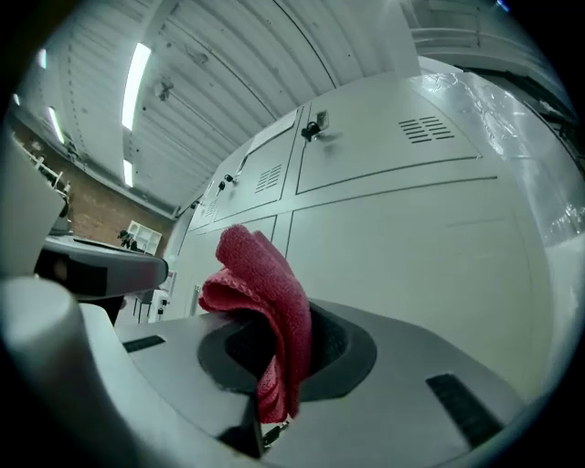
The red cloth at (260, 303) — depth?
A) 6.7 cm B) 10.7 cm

A) 6.7 cm

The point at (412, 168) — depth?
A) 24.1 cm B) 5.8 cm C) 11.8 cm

C) 11.8 cm

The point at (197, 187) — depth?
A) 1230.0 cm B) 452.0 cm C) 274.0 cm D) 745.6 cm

C) 274.0 cm

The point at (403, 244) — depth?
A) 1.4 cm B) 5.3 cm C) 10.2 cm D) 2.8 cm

C) 10.2 cm

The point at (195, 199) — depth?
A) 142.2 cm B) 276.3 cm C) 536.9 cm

B) 276.3 cm

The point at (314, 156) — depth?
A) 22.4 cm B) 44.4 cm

A) 22.4 cm

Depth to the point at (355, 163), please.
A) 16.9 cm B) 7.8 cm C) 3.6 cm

A) 16.9 cm

